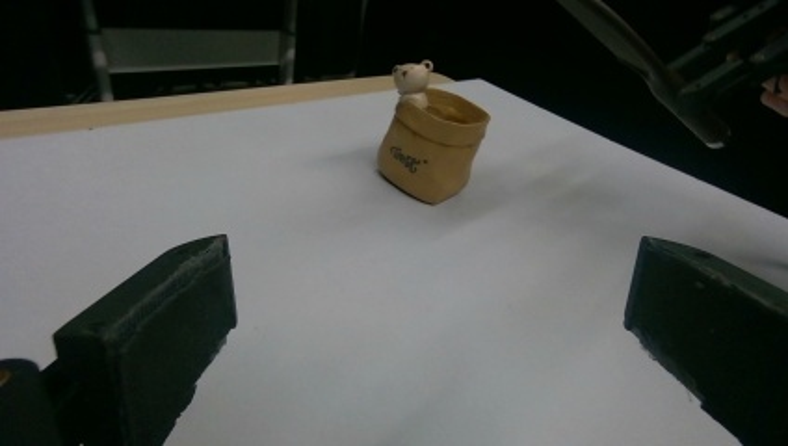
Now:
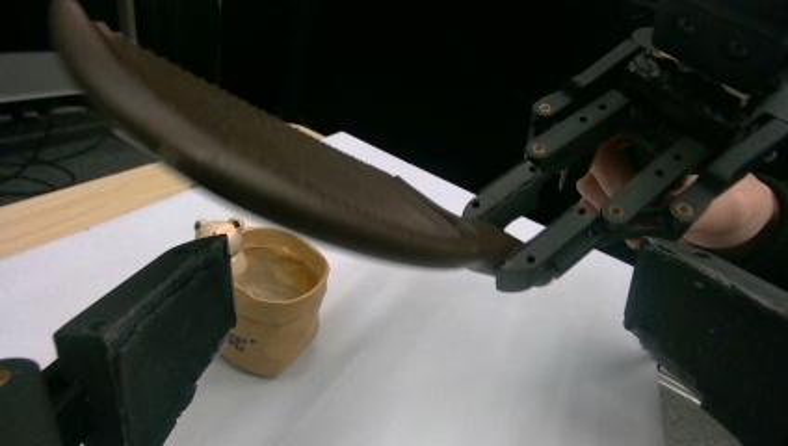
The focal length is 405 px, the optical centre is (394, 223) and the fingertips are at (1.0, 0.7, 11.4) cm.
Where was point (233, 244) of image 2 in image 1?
[419, 82]
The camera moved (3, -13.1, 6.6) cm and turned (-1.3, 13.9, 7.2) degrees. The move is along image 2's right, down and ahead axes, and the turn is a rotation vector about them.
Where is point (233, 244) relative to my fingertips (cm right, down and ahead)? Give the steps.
Same point in image 1: (419, 82)
Lens distortion: small
Corrected for the turn = (419, 82) rotated by (1.3, -13.9, -7.2) degrees = (301, 73)
Disparity in y = 73 - 244 = -171 px
Pixels from centre = 73 - 223 = -150 px
Depth = (focal length × move down - pixels from centre × move ahead) / disparity = (405 × (-13.1) - (-150) × 6.6) / (-171) = (-5305.5 - (-990)) / (-171) = -4315.5 / (-171) = 25.2 cm
Right of the camera = (x - centre x) × depth / focal length = (233 - 394) × 25.2 / 405 = -10.0 cm
Down from the camera = (y - centre y) × depth / focal length = (244 - 223) × 25.2 / 405 = 1.3 cm
Offset = (right, down, depth) - fingertips = (-10.0, 1.3, 25.2) - (1.0, 0.7, 11.4) = (-11.0, 0.6, 13.8) cm
Would the fingertips close on that exact spot? no
